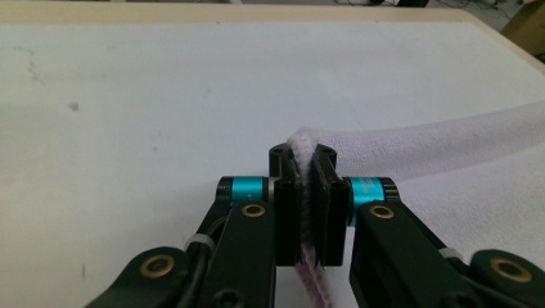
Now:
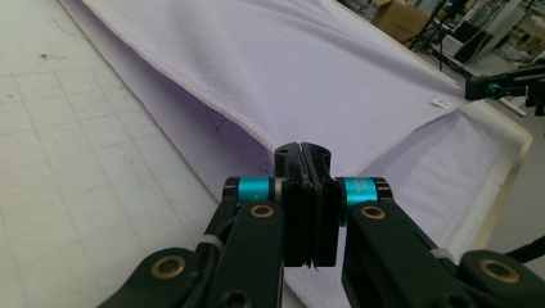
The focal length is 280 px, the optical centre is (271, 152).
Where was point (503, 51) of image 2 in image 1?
out of view
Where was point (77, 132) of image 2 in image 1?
out of view
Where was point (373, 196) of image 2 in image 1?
on the gripper
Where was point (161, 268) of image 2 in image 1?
on the gripper
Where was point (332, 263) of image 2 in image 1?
on the gripper
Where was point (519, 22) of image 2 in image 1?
out of view
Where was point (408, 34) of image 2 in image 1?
out of view
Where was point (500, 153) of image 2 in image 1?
out of view
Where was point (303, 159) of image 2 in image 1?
on the gripper
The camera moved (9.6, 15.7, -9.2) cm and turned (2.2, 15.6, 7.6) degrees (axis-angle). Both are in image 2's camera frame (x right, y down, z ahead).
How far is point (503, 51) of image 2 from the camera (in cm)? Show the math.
Match in image 1: out of view, so can't triangulate
Estimated depth ≈ 367.4 cm
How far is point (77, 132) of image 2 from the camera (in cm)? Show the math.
Match in image 1: out of view, so can't triangulate
Estimated depth ≈ 14.8 cm
